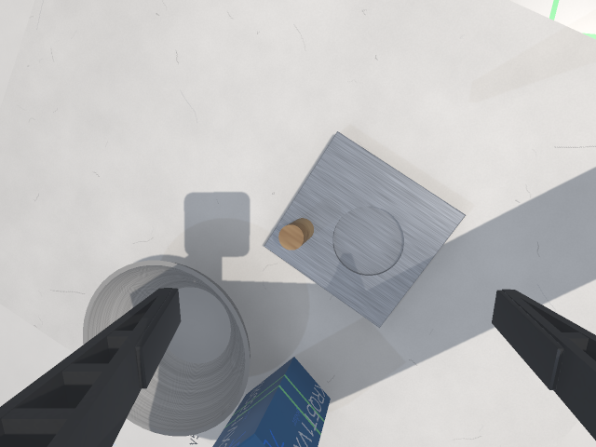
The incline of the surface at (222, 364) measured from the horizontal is 51°.
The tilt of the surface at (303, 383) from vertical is 0°.
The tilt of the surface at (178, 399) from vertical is 33°.
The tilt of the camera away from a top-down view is 15°.
